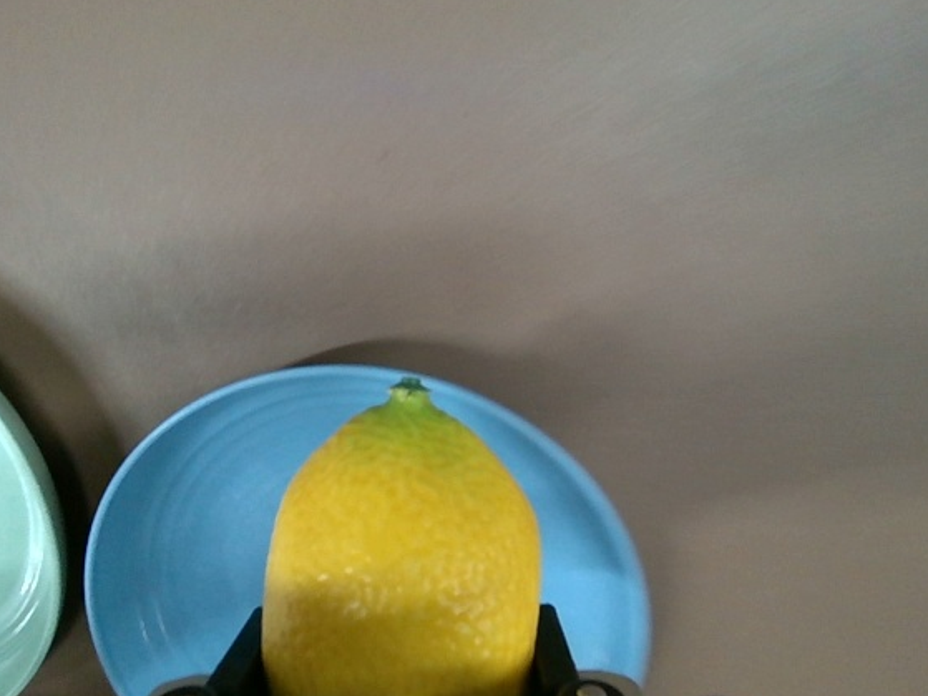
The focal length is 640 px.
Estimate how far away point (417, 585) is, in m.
0.116
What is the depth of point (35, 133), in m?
0.200
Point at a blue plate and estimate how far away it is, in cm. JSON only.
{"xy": [183, 525], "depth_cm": 22.7}
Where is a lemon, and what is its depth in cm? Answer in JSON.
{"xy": [400, 597], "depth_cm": 11.6}
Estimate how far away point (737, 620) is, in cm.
23.6
